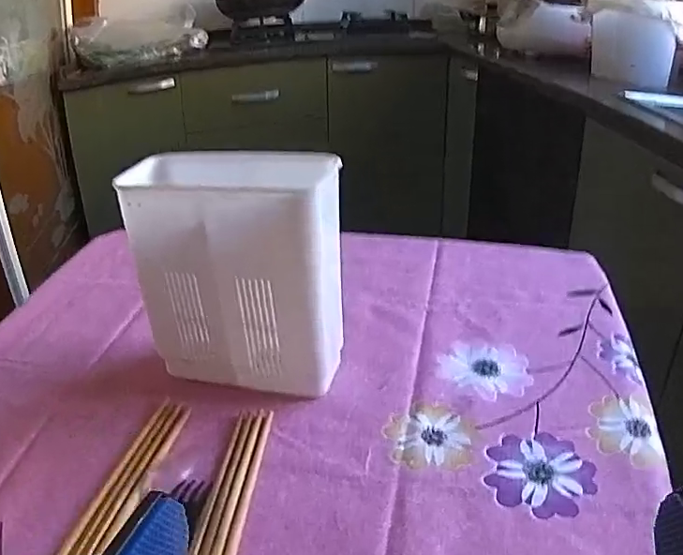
closer one? pixel (453, 213) / pixel (106, 338)
[A] pixel (106, 338) [B] pixel (453, 213)
=> [A] pixel (106, 338)
closer one? pixel (227, 97) / pixel (522, 352)
[A] pixel (522, 352) [B] pixel (227, 97)
=> [A] pixel (522, 352)
closer one? pixel (413, 277) / pixel (286, 198)
[A] pixel (286, 198) [B] pixel (413, 277)
=> [A] pixel (286, 198)
how far is it pixel (227, 97) to pixel (522, 352)
[A] 792 millimeters [B] 1574 millimeters
=> [B] 1574 millimeters
How far from the camera would you say pixel (405, 23) is?
[A] 3979 millimeters [B] 15480 millimeters [C] 7848 millimeters [D] 2017 millimeters
=> [D] 2017 millimeters
